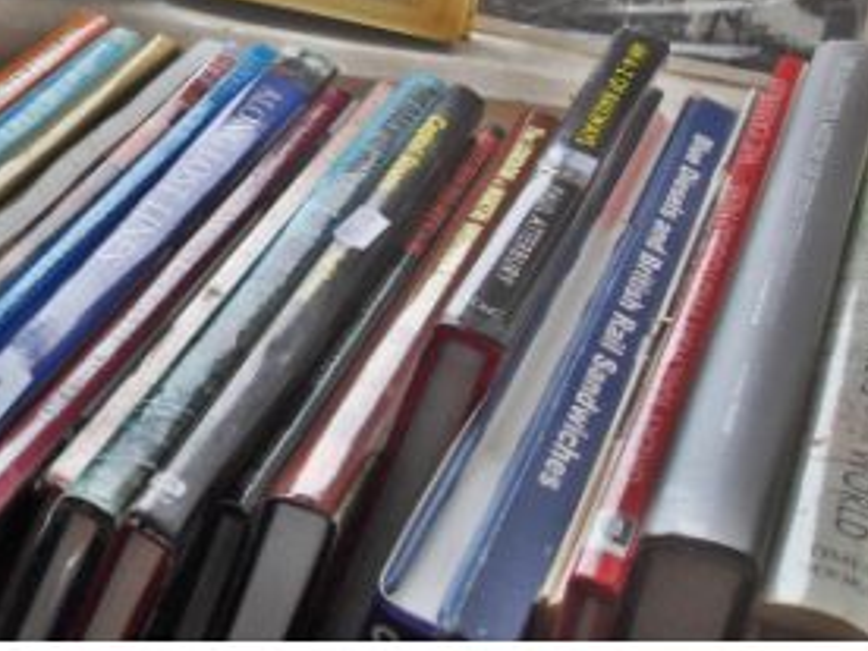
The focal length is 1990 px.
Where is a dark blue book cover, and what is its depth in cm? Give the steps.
Position in the image: (589, 388)
Edge pixels: (476, 633), (721, 105)
Size in pixels = √((721 − 476)² + (633 − 105)²) = 582 px
True size ≈ 19.7 cm
Distance = focal length × true size ÷ size in pixels = 1990 × 19.7 ÷ 582 = 67.4 cm
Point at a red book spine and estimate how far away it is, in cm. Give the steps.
Position in the image: (668, 378)
Edge pixels: (573, 636), (787, 58)
Size in pixels = √((787 − 573)² + (636 − 58)²) = 616 px
True size ≈ 20.1 cm
Distance = focal length × true size ÷ size in pixels = 1990 × 20.1 ÷ 616 = 64.9 cm
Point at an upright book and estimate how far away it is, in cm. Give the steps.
Position in the image: (759, 363)
Edge pixels: (677, 633), (853, 42)
Size in pixels = √((853 − 677)² + (633 − 42)²) = 617 px
True size ≈ 20.1 cm
Distance = focal length × true size ÷ size in pixels = 1990 × 20.1 ÷ 617 = 64.8 cm
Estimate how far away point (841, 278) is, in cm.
70.2
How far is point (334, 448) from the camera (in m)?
0.67
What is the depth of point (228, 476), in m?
0.67
